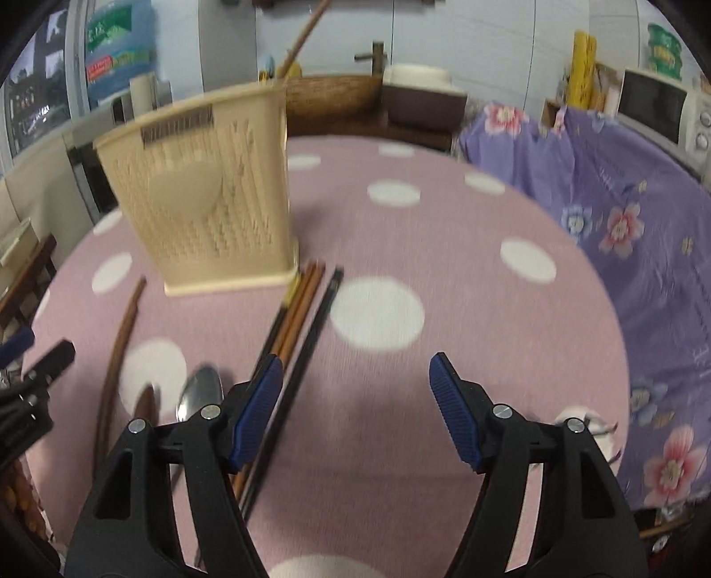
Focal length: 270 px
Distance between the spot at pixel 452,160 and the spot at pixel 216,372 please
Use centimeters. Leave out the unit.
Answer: 51.9
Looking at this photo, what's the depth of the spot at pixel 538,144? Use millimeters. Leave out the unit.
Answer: 554
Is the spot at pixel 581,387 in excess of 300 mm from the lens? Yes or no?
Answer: no
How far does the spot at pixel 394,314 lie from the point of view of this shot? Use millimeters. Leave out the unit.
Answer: 206
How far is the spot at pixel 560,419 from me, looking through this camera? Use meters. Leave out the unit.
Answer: 0.135
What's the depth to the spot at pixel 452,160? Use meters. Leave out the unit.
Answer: 0.469
